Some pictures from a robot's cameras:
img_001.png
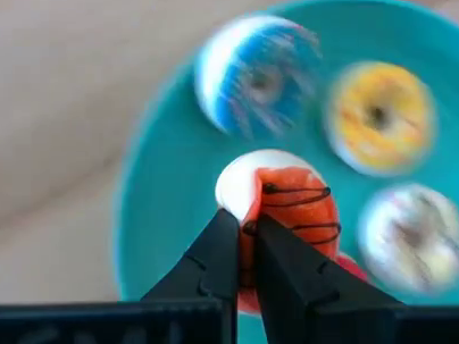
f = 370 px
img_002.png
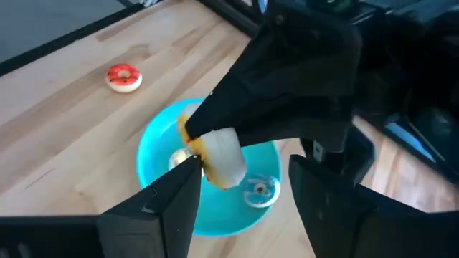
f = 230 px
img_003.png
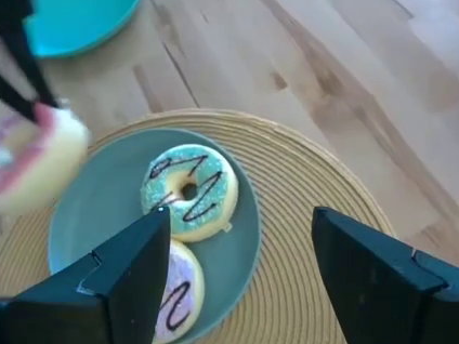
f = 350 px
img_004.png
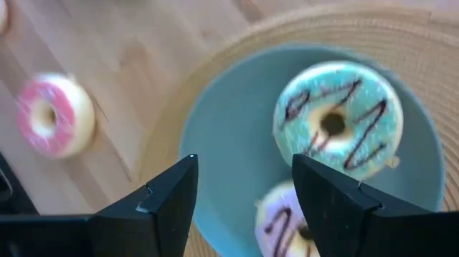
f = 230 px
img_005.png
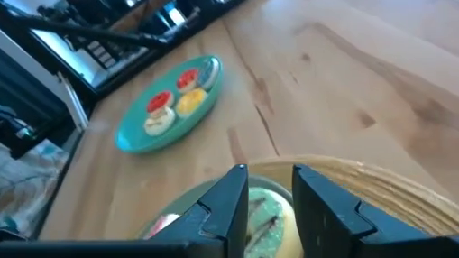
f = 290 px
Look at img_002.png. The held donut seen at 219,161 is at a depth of 10.8 cm.
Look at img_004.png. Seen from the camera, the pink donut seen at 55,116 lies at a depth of 22.7 cm.
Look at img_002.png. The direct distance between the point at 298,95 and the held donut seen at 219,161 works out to 4.7 cm.
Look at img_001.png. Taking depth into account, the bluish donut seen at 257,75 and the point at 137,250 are 9.2 cm apart.
